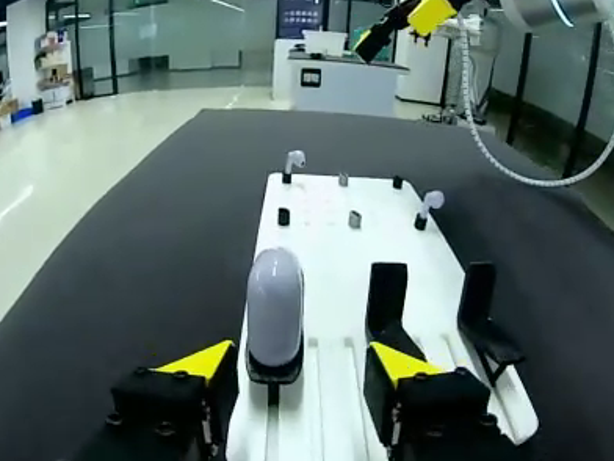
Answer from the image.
checking depth order, the point at <431, 76> or the grey earbud case at <273, 309> nearer the camera? Answer: the grey earbud case at <273, 309>
How far into the scene is the white board at <323, 444>, counting from the camera? Answer: The camera is 0.12 meters from the white board at <323, 444>.
From the camera, how far is the point at <364, 416>? Answer: That's 0.13 meters.
Which is further off, the point at <38, 148> or the point at <88, 193>? Answer: The point at <38, 148> sits farther back.
Check whether the point at <143, 61> lies at a greater depth than the point at <539, 156>. (yes/no) Answer: Yes
